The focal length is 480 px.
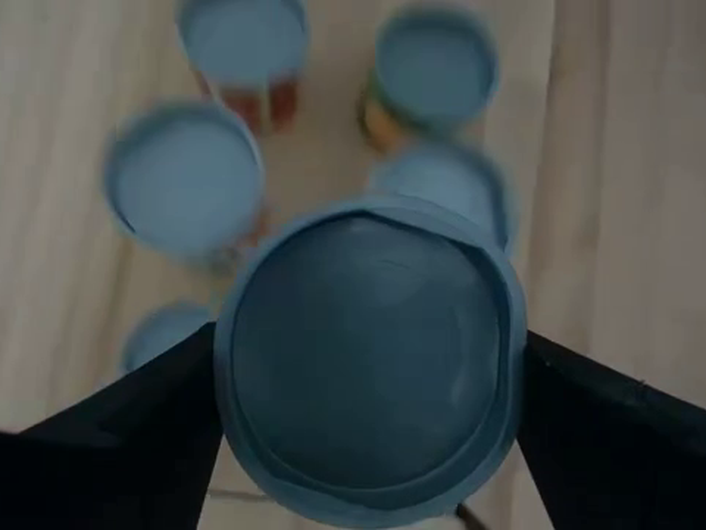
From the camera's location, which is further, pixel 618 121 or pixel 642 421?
pixel 618 121

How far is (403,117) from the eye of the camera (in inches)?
9.38

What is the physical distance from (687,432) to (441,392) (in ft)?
0.149

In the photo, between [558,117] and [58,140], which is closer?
[58,140]

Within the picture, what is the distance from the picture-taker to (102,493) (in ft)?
0.170

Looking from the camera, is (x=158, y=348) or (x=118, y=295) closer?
(x=158, y=348)

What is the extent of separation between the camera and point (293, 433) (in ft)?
0.327

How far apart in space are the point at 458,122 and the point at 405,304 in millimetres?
163

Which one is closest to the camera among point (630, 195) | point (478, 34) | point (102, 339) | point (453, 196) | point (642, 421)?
point (642, 421)

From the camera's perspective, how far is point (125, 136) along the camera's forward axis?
0.185 metres

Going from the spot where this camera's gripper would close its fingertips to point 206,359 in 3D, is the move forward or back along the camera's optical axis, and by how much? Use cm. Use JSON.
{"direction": "back", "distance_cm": 2.6}

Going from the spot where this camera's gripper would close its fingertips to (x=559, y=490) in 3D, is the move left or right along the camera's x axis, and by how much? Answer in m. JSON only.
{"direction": "right", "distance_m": 0.031}

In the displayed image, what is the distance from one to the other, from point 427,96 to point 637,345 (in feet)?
0.770

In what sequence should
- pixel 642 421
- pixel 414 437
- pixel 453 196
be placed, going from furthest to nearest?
pixel 453 196, pixel 414 437, pixel 642 421

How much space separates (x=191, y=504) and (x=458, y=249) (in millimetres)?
69

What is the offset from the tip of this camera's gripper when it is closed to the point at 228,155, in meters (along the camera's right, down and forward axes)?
(-0.055, -0.064, 0.079)

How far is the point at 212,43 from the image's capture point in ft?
0.726

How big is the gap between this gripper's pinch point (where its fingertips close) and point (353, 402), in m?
0.013

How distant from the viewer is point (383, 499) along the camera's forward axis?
3.72 inches

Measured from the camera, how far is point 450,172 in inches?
7.94

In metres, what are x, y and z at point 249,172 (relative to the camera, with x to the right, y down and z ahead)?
(-0.041, -0.036, 0.187)

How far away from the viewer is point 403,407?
0.332ft

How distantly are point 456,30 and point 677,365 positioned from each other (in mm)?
273

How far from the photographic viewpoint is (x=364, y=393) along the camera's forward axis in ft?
0.335

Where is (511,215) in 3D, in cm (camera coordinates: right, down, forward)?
(6.4, -2.0, 19.8)

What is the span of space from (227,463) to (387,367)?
181 mm

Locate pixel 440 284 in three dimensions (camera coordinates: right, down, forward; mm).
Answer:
(18, 4, 102)
